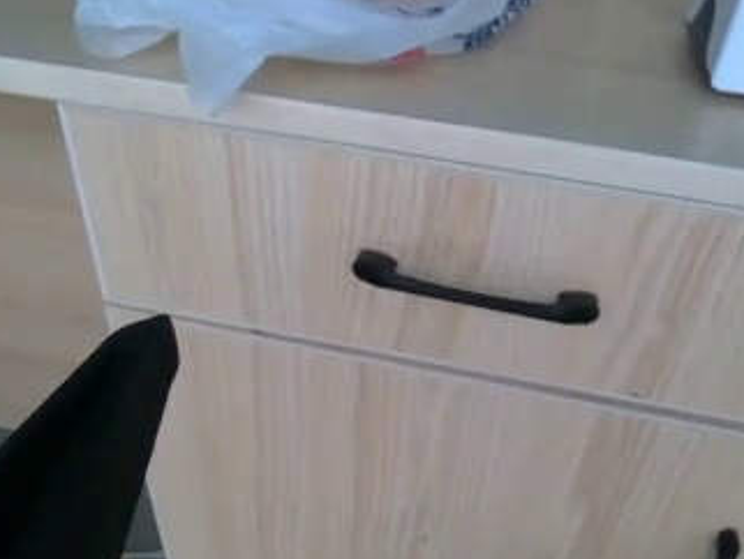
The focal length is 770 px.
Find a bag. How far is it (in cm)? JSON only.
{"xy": [255, 8], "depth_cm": 34.7}
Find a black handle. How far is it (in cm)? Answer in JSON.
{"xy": [578, 308], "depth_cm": 40.9}
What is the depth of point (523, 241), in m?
0.403
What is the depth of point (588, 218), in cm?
38.7
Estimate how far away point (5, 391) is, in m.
1.342
